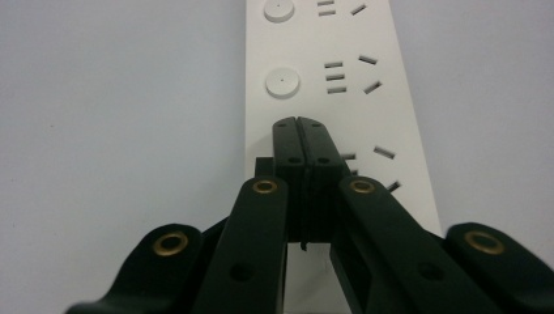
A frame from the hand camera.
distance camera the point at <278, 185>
Maybe 0.077 m.
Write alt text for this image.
Black gripper above a white power strip on a pale surface.
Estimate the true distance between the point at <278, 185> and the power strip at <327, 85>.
I get 0.065 m.
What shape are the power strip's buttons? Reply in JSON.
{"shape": "round"}
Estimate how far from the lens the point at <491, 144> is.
The point at <491, 144> sits about 0.132 m away.
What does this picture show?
A black robotic gripper is held over a white power strip with round buttons and slotted sockets, lying on a plain pale surface.
